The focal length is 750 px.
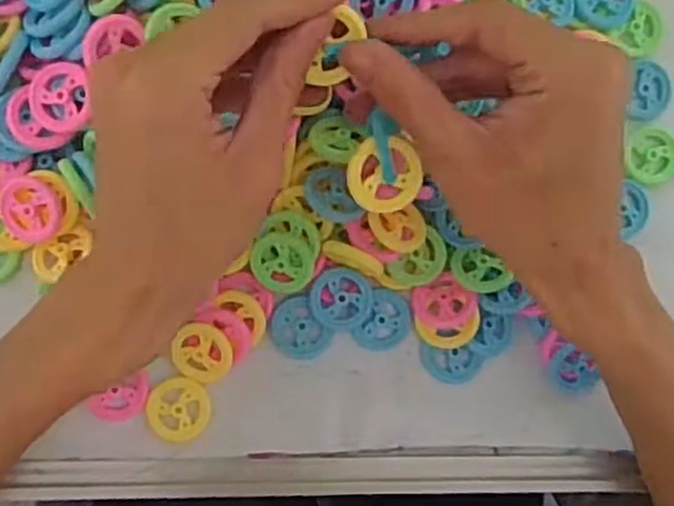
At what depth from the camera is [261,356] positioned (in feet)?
1.163

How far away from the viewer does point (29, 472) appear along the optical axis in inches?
13.15

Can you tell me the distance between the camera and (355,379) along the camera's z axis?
14.15 inches

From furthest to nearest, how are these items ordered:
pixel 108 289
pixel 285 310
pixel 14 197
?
pixel 285 310 > pixel 14 197 > pixel 108 289

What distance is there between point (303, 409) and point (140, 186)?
164 millimetres

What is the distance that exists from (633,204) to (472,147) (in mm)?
154

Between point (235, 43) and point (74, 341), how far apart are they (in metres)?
0.115

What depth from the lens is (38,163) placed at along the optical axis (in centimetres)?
33.2

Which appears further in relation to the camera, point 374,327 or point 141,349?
point 374,327

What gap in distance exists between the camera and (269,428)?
356 mm

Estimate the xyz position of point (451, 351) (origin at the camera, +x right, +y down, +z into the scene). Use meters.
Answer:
(0.055, 0.048, 0.368)

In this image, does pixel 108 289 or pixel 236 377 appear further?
pixel 236 377

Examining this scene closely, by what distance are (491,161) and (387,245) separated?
0.086 metres

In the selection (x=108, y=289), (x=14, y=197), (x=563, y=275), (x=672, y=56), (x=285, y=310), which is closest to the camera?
(x=108, y=289)

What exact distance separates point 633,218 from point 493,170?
0.485ft

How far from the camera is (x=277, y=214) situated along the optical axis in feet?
1.132

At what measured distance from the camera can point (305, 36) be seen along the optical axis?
25.3 cm

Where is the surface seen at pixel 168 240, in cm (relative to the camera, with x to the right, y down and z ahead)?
(-5.6, -0.4, 24.3)

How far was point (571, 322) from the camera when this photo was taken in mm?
287

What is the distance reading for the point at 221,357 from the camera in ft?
1.124

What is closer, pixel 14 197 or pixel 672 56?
pixel 14 197

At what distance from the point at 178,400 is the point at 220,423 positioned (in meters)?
0.023

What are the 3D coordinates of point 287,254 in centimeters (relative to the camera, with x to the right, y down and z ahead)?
(-2.3, 0.1, 34.3)
